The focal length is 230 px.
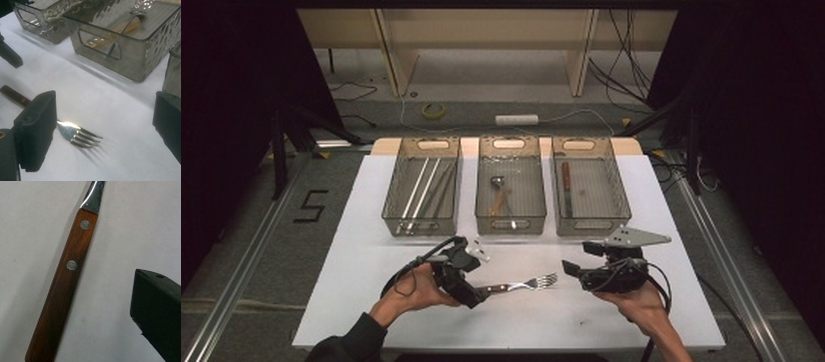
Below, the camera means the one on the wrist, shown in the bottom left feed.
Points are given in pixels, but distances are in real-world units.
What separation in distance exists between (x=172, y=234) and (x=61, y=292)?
0.278 feet

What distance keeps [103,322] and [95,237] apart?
5.5 cm

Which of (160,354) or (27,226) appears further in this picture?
(27,226)

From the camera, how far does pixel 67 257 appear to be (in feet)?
0.446

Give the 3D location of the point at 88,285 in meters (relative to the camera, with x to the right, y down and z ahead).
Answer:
(-0.002, 0.008, 0.146)

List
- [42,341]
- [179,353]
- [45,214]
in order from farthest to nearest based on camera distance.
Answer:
[45,214], [42,341], [179,353]

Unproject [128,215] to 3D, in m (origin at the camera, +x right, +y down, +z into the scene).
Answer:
(0.024, -0.037, 0.159)

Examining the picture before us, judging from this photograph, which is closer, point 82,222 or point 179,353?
point 179,353

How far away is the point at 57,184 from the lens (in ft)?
0.499

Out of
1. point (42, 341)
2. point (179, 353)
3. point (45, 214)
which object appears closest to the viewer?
point (179, 353)

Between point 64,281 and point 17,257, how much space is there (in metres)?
0.035

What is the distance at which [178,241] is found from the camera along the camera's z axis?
16.4 centimetres

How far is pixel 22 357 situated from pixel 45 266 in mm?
57

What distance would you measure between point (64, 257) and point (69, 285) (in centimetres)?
1.7

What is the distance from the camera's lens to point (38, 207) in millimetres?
147

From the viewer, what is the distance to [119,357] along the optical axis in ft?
0.472

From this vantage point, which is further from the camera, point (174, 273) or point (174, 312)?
point (174, 273)

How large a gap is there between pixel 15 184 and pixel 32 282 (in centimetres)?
6.8

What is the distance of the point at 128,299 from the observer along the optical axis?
0.494 feet

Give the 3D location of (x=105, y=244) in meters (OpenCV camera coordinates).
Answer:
(0.009, -0.018, 0.153)

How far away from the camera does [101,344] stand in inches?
5.61

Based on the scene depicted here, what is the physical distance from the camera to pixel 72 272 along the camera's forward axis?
0.135 metres

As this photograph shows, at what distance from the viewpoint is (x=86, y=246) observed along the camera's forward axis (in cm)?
14.0
